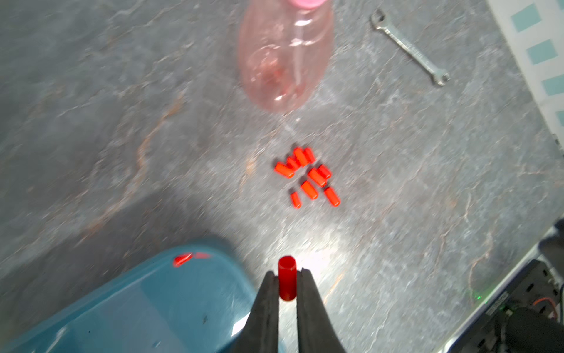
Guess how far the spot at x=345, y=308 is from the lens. The depth is 9.5 inches.
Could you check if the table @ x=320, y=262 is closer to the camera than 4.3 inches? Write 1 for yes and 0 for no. 0
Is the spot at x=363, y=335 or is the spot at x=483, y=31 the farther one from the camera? That would be the spot at x=483, y=31.
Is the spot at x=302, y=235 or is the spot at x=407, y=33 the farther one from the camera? I think the spot at x=407, y=33.
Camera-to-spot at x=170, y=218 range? I'd say 8.2 inches.
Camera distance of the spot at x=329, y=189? It's roughly 9.2 inches from the lens.
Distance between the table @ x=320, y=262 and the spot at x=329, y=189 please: My estimate is 3.3 inches.
